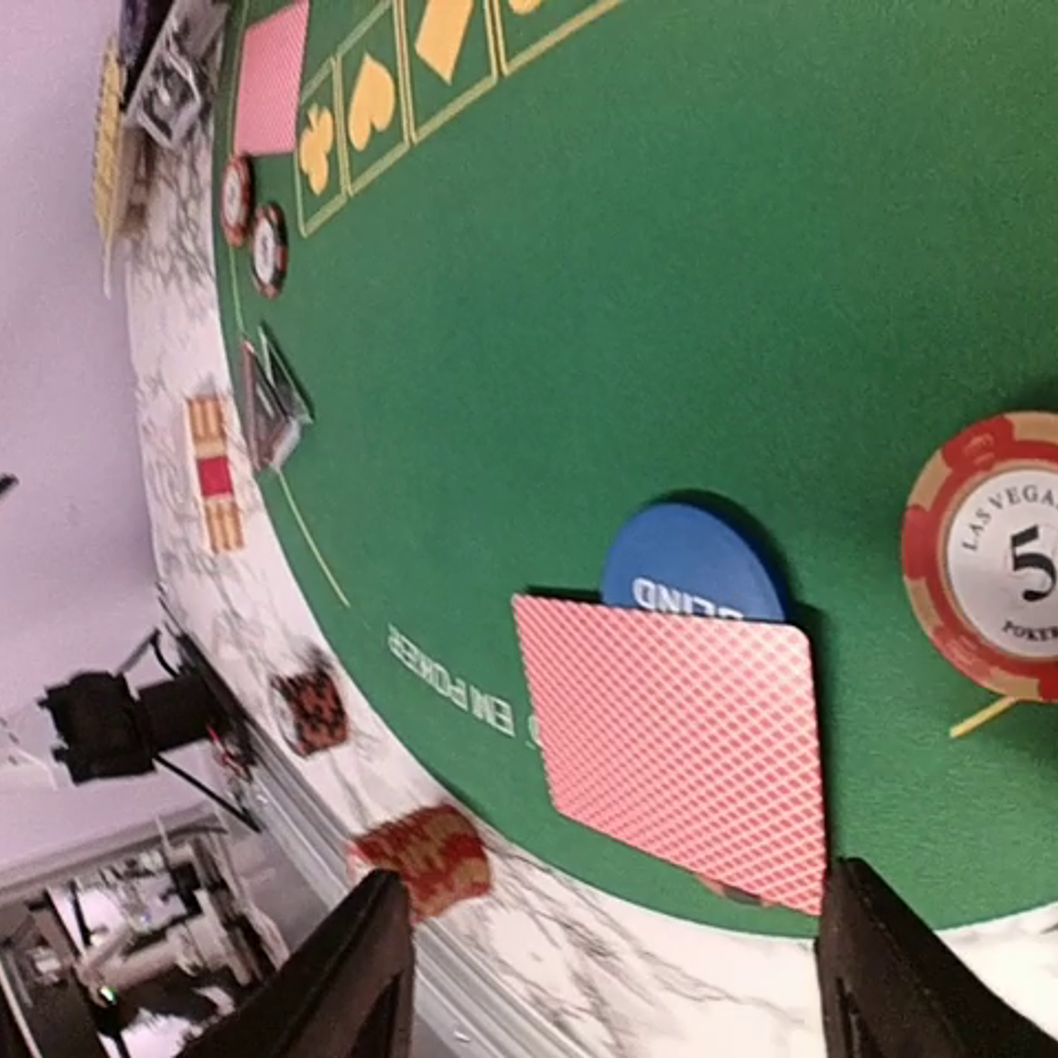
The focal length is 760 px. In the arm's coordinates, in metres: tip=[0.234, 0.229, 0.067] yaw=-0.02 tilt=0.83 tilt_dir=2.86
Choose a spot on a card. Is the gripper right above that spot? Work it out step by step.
Card: at (684, 739)
Where the gripper would land: (840, 747)
Gap right in the picture ≈ -0.036 m
Gap up in the picture ≈ -0.012 m
Picture right, in the arm's axes = (cos(yaw), sin(yaw)) = (cos(-0.02), sin(-0.02)) = (1.000, -0.020)
Picture up, in the arm's axes = (-sin(yaw), cos(yaw)) = (0.020, 1.000)
Move = gap right × picture right + gap up × picture up = -0.036 × (1.000, -0.020) + (-0.012) × (0.020, 1.000) = (-0.036, -0.011) m
New position = tip + move = (0.234, 0.229) + (-0.036, -0.011) = (0.198, 0.218) m
Distance to move = √((-0.036)² + (-0.011)²) = 0.038 m
Lined up (within 0.02 m)? 0.038 ≥ 0.02, so no
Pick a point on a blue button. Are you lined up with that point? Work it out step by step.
Blue button: at (691, 563)
Where the gripper would land: (840, 747)
Gap right in the picture ≈ -0.035 m
Gap up in the picture ≈ 0.028 m
Picture right, in the arm's axes = (cos(yaw), sin(yaw)) = (cos(-0.02), sin(-0.02)) = (1.000, -0.020)
Picture up, in the arm's axes = (-sin(yaw), cos(yaw)) = (0.020, 1.000)
Move = gap right × picture right + gap up × picture up = -0.035 × (1.000, -0.020) + 0.028 × (0.020, 1.000) = (-0.034, 0.029) m
New position = tip + move = (0.234, 0.229) + (-0.034, 0.029) = (0.200, 0.258) m
Distance to move = √((-0.034)² + 0.029²) = 0.045 m
Lined up (within 0.02 m)? 0.045 ≥ 0.02, so no
